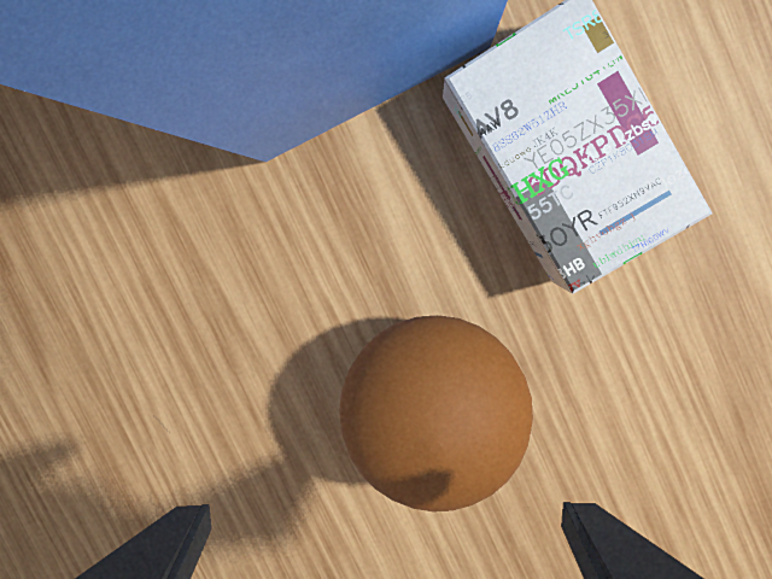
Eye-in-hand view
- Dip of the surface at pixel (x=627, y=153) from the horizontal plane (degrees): 0 deg
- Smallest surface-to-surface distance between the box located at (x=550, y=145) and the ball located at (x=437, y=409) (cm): 2 centimeters
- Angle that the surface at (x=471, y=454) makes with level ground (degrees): 22 deg
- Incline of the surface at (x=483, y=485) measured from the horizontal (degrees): 41 deg
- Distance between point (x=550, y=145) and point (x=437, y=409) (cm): 7 centimeters
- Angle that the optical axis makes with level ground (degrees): 81 deg
